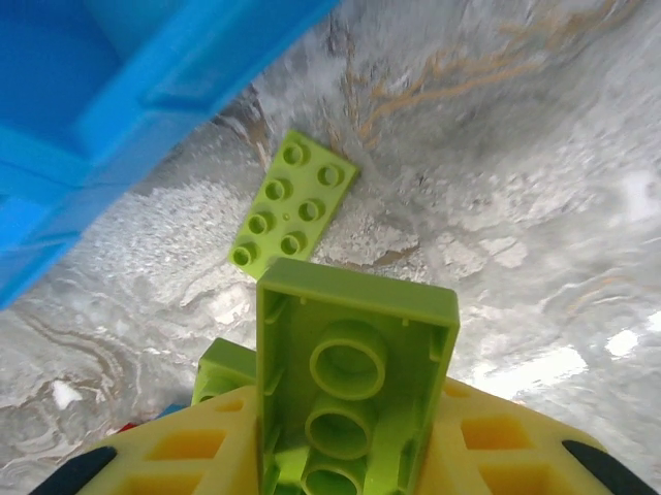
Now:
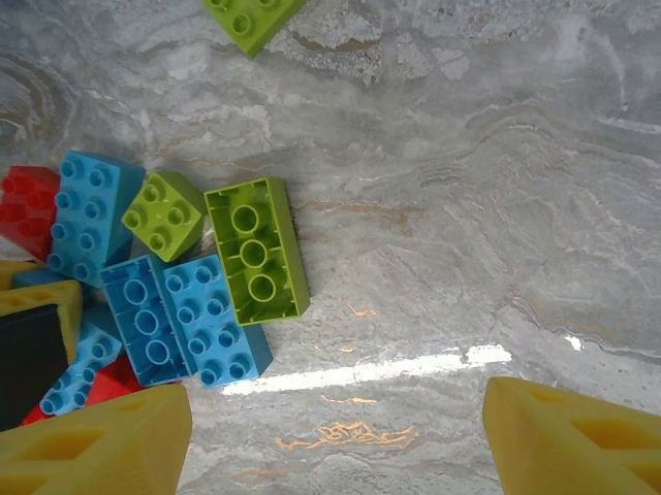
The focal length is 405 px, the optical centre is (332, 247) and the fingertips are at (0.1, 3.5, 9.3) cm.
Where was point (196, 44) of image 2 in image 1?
[232, 288]
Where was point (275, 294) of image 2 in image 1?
out of view
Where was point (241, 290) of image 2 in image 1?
out of view
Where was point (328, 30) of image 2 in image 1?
[360, 248]
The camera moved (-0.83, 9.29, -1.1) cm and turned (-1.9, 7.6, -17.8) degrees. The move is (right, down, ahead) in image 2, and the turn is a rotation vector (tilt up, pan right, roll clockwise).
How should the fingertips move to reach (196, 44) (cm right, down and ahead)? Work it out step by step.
Match in image 1: (232, 288)
Lens distortion: small
Corrected for the turn = (232, 288) rotated by (1.9, -7.6, 17.8) degrees = (168, 234)
Parallax in y = 234 - 44 = 190 px
Pixels from centre = 234 - 247 = -13 px
Depth = (focal length * move down - pixels from centre * move ahead) / parallax = (405 * 9.29 - (-13) * (-1.1)) / 190 = (3762.45 - 14.3) / 190 = 3748.15 / 190 = 19.7 cm
Right of the camera ~ -6.7 cm
Down from the camera ~ -10.0 cm
Offset = (right, down, depth) - fingertips = (-6.7, -10.0, 19.7) - (0.1, 3.5, 9.3) = (-6.8, -13.5, 10.4) cm
Would closing now pinch that exact spot? no
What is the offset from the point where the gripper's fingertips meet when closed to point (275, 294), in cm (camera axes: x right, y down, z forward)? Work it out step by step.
Match in image 1: out of view, so can't triangulate
Depth by eye ~ 18.3 cm
Right of the camera = (x - centre x) * depth / focal length = (275 - 332) * 18.3 / 405 = -2.6 cm
Down from the camera = (y - centre y) * depth / focal length = (294 - 247) * 18.3 / 405 = 2.1 cm
Offset = (right, down, depth) - fingertips = (-2.6, 2.1, 18.3) - (0.1, 3.5, 9.3) = (-2.7, -1.4, 9.0) cm
Would closing now pinch that exact spot? no
